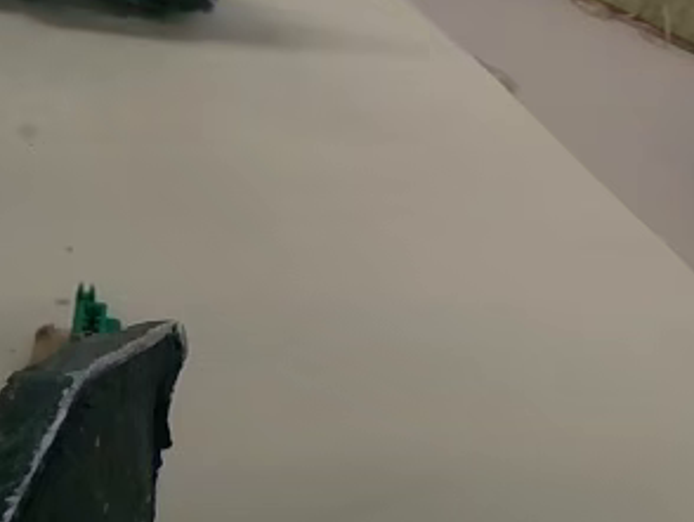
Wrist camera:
Query: Check the photo: how much farther is the spot at pixel 478,46 than the spot at pixel 234,48? Roughly is fine.
Result: 13 centimeters
Query: Check the photo: how much farther is the spot at pixel 659,275 than the spot at pixel 41,133? Roughly is fine.
Result: 6 centimeters
Query: Give the depth of the spot at pixel 659,296 relative to the camera. Roughly is fine.
Result: 39 centimeters
Query: Where along the depth axis is the spot at pixel 548,294, counting from the camera? Roughly is fine.
Result: 36 centimeters
Query: Say the depth of the spot at pixel 29,67. Roughly is fine.
Result: 38 centimeters
